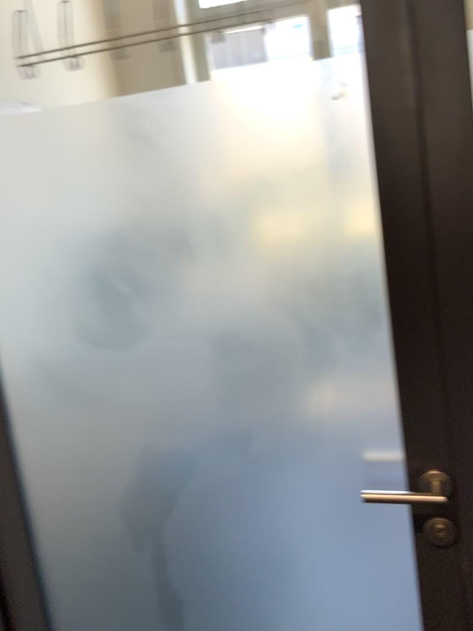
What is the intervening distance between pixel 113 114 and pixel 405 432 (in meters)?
0.74

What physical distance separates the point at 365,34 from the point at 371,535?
2.81 ft

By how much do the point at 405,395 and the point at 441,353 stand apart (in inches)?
4.2

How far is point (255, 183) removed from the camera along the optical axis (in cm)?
119

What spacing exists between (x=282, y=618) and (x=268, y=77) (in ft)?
3.26

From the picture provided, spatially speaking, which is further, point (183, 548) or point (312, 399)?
point (183, 548)

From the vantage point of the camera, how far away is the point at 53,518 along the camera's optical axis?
1.44m

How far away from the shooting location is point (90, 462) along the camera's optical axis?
1388mm

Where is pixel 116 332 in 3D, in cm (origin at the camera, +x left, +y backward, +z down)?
(22, -131, 3)

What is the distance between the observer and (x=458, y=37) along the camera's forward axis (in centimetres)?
103

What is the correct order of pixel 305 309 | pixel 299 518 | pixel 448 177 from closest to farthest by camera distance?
pixel 448 177 < pixel 305 309 < pixel 299 518

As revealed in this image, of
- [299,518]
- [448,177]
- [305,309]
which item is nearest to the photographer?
[448,177]

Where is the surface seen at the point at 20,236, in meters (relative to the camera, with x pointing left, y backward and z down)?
(0.40, -1.29, -0.14)

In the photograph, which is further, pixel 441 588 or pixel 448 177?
pixel 441 588

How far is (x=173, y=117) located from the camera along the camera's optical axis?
1.19m

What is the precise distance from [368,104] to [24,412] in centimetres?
86

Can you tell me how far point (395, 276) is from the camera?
1173 millimetres

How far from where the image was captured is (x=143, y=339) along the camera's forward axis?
1301mm

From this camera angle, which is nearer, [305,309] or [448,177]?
[448,177]

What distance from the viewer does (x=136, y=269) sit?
1.27 meters

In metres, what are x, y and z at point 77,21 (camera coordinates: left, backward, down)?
(0.96, -4.21, -1.78)

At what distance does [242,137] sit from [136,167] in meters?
0.19

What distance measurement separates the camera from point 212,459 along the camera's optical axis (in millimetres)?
1335
